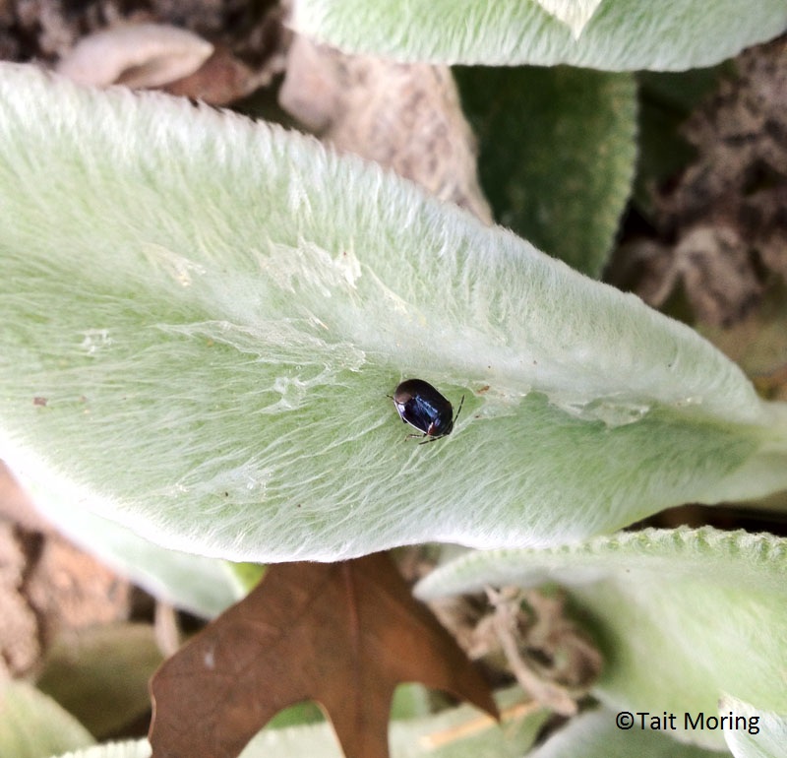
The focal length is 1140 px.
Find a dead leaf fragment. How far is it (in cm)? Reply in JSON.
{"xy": [387, 116], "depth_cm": 10.6}
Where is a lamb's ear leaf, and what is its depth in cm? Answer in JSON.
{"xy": [552, 149], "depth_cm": 11.4}
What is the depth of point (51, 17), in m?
0.11
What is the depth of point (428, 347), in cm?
8.2
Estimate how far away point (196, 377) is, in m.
0.08
